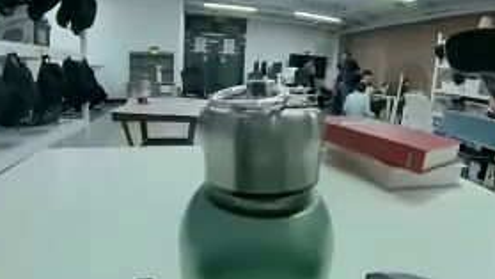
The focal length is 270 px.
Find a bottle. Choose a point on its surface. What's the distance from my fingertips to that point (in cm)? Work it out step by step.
Where the fingertips would meet: at (282, 273), depth: about 11.0 cm
Bottle: at (254, 242), depth: about 9.0 cm
Forward = object depth - fingertip depth = 9.0 - 11.0 = -2.0 cm
Right of the fingertips: about -1.1 cm
Down from the fingertips: about -2.1 cm
Total distance = sqrt(forward^2 + right^2 + down^2) = sqrt((-2.0)^2 + (-1.1)^2 + (-2.1)^2) = 3.1 cm
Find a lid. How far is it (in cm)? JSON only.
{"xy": [263, 144], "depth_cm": 8.6}
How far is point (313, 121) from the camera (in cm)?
9.3
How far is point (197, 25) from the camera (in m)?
4.660
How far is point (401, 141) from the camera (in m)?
0.366
